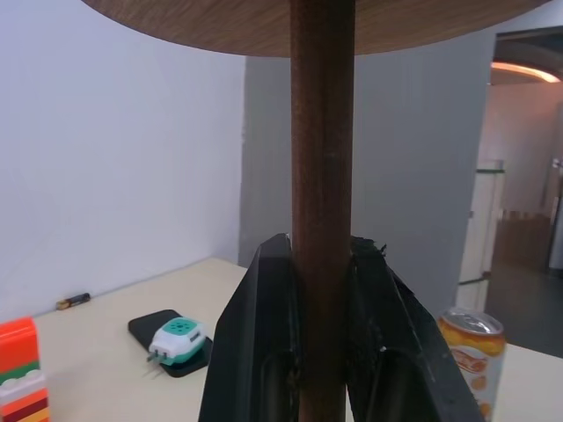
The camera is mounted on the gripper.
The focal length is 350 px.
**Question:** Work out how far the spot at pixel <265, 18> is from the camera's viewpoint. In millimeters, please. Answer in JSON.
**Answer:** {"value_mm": 99}

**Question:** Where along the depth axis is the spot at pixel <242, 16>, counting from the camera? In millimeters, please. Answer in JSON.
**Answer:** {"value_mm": 98}

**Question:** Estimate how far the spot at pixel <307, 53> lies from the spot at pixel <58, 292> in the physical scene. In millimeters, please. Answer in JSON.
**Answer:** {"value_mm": 657}

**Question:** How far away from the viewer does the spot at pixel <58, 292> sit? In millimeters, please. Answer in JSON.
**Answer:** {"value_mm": 579}

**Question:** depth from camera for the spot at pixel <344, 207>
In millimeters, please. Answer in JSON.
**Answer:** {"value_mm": 71}

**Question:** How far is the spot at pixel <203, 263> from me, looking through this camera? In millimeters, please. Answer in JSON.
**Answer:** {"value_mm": 805}

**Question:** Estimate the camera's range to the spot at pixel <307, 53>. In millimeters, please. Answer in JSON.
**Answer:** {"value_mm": 71}

